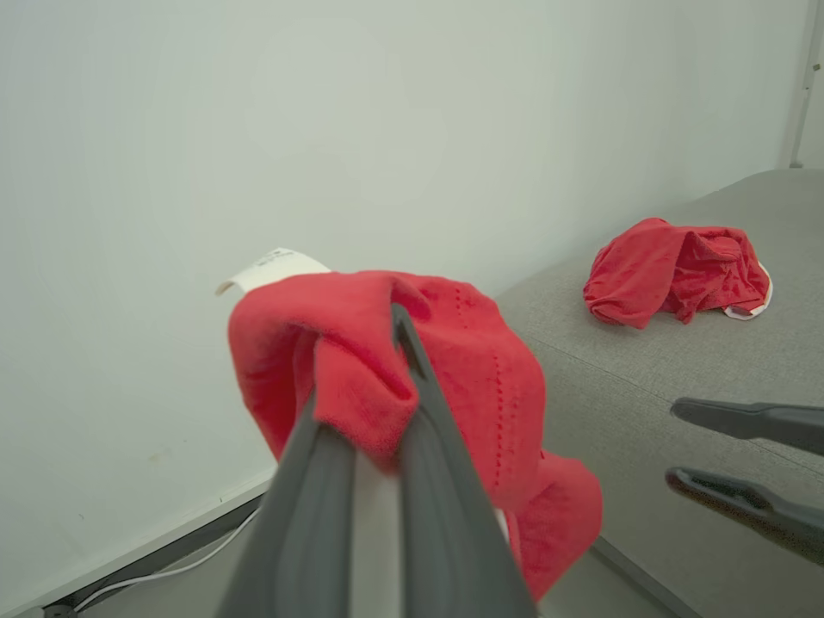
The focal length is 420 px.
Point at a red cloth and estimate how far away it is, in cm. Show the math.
Position in the image: (680, 270)
Opposite edges: (588, 280), (757, 259)
Apparent size = sqrt((757 - 588)^2 + (280 - 259)^2) = 170 px
Physical size ≈ 18.6 cm
Distance = focal length * physical size / apparent size = 420 * 18.6 / 170 = 46.0 cm
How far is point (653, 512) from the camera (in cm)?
41.5
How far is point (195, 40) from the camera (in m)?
0.44
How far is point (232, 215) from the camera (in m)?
0.53
